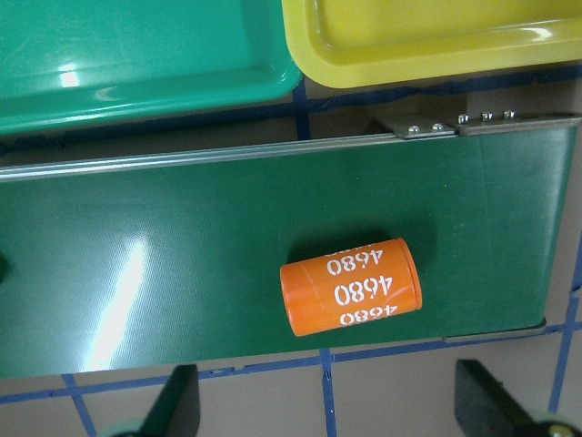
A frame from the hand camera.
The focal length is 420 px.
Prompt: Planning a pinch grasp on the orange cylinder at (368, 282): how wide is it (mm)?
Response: A gripper closing on the orange cylinder at (368, 282) needs an opening of about 45 millimetres.

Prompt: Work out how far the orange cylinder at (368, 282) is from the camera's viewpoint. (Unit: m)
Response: The orange cylinder at (368, 282) appears at a camera distance of 0.251 metres.

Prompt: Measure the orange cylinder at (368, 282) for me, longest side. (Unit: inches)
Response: The physical length of the orange cylinder at (368, 282) comes to roughly 3.2 inches.

